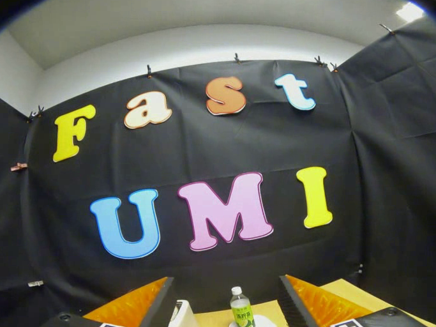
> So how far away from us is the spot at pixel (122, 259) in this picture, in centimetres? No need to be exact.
78 cm
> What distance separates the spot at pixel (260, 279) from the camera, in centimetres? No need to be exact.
75 cm
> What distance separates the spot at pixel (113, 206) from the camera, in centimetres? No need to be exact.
84 cm
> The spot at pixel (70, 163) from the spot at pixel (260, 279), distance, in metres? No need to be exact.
1.14 m
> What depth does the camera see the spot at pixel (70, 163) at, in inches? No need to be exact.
36 in
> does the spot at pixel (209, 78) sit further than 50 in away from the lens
No
